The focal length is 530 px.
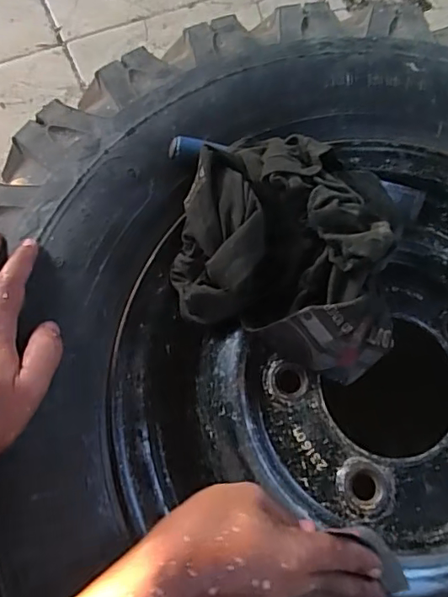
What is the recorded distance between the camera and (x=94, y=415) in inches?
15.85

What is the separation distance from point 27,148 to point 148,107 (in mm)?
114

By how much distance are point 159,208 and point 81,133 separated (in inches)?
3.96

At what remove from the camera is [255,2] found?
0.78m

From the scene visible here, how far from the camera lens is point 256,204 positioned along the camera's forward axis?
0.39 m

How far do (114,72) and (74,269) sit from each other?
0.21 meters

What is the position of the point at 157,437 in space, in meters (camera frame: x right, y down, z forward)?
(-0.053, 0.109, 0.448)

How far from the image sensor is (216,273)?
1.332ft

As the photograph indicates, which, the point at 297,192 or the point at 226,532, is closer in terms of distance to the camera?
the point at 226,532

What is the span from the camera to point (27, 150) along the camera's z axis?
463mm

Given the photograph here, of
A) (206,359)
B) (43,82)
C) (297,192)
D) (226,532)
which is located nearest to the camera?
(226,532)

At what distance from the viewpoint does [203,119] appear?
45.9cm

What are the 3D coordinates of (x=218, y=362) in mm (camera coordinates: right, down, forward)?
(-4, 49, 442)

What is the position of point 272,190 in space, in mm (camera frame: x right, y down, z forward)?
(37, -85, 394)

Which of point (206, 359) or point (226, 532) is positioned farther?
point (206, 359)

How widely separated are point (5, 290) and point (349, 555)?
0.979ft

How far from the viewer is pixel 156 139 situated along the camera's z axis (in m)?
0.45

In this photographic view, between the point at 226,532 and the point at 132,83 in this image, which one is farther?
the point at 132,83

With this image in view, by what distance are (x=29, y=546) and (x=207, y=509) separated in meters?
0.12

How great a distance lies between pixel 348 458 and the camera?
0.43m

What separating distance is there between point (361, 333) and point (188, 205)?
0.17 m

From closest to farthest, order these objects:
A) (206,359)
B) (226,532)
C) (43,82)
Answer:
(226,532) → (206,359) → (43,82)

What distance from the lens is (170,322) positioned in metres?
0.48
